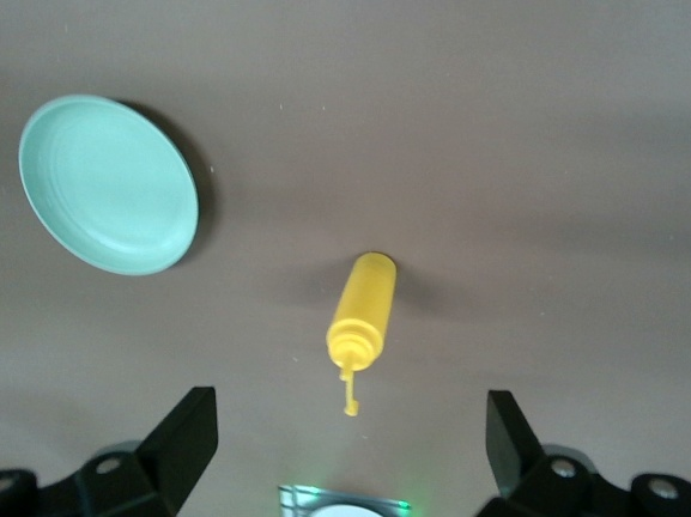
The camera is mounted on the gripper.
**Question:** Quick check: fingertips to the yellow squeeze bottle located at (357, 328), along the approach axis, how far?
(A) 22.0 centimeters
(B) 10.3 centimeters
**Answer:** A

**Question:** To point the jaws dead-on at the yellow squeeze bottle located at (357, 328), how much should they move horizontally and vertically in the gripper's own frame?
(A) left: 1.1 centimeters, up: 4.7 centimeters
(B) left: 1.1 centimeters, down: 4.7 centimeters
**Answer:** B

